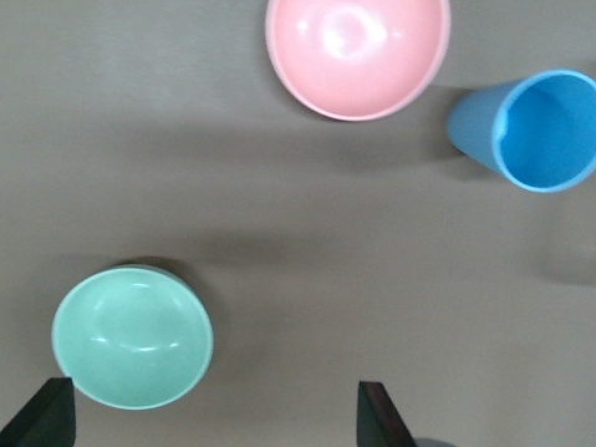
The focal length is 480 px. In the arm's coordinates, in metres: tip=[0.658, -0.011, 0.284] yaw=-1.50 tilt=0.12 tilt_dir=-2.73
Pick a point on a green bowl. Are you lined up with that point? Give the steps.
Green bowl: pixel (131, 329)
Spot straight below the gripper: (224, 212)
Gap right in the image ≈ -0.092 m
Gap up in the image ≈ -0.111 m
Image right, in the arm's axes = (cos(yaw), sin(yaw)) = (cos(-1.50), sin(-1.50)) = (0.071, -0.997)
Image up, in the arm's axes = (-sin(yaw), cos(yaw)) = (0.997, 0.071)
Move = gap right × image right + gap up × image up = -0.092 × (0.071, -0.997) + (-0.111) × (0.997, 0.071) = (-0.117, 0.084) m
New position = tip + move = (0.658, -0.011) + (-0.117, 0.084) = (0.541, 0.073) m
Length of the move = √((-0.117)² + 0.084²) = 0.144 m
Lined up (within 0.02 m)? 0.144 ≥ 0.02, so no
